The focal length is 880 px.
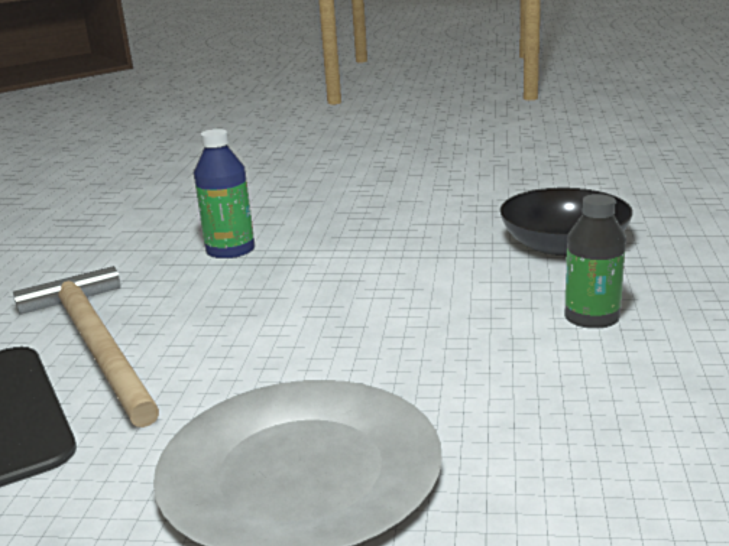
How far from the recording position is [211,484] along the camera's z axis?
2.185 ft

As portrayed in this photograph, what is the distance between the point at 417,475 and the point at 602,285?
30.0cm

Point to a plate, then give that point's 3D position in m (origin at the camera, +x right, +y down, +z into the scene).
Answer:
[297,468], at (-0.052, 0.153, 0.680)

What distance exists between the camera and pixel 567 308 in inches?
34.22

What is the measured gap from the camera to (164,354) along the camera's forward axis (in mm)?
865

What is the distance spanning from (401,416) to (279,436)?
0.333 ft

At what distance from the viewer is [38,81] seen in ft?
6.615

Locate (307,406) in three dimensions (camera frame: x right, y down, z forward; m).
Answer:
(-0.049, 0.115, 0.749)

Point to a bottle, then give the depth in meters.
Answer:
(595, 266), 0.828 meters

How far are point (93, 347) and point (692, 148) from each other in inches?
37.55

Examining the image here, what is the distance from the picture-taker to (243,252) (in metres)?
1.073

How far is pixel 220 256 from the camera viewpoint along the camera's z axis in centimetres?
106.9

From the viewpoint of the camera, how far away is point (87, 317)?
893 mm

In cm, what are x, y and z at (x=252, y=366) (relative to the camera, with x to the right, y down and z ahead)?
(-10.6, 8.9, 83.4)

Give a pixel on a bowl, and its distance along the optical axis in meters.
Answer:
[551,217], 1.090 meters

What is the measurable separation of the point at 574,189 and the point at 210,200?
0.447 meters

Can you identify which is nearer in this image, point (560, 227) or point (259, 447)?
point (259, 447)

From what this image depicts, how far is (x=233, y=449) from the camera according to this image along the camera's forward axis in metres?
0.708
